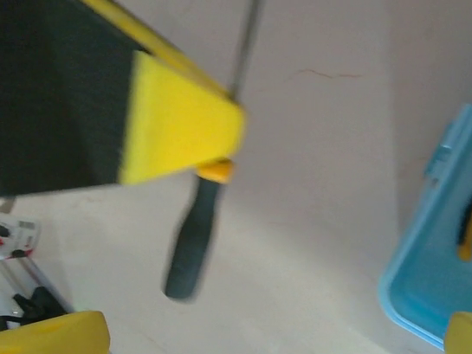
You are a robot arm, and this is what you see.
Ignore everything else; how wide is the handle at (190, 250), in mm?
11
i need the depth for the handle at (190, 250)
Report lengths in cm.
12.0
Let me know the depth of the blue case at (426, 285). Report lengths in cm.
27.7
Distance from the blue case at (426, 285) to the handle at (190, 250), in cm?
22.6
